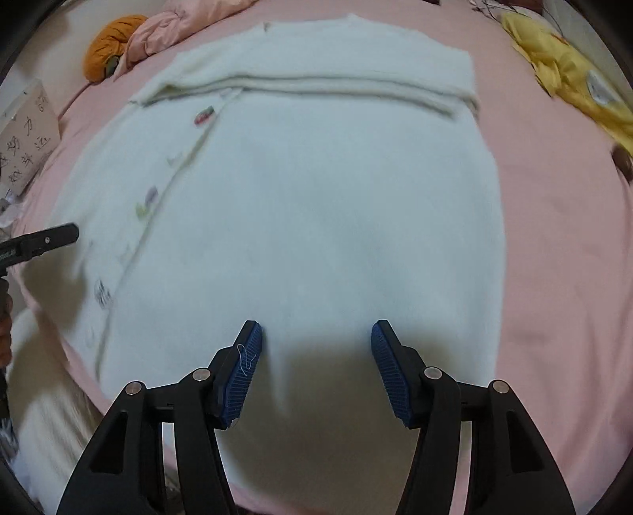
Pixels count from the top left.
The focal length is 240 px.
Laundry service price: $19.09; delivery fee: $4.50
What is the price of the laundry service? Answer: $19.09
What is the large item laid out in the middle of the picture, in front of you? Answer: A white garment
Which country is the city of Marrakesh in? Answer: Marrakesh is in Morocco.
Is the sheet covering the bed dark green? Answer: No, it's pink.
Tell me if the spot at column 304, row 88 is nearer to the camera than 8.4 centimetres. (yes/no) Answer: No.
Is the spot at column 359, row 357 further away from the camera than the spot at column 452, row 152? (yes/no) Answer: No.
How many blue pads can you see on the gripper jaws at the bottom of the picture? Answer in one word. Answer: Two
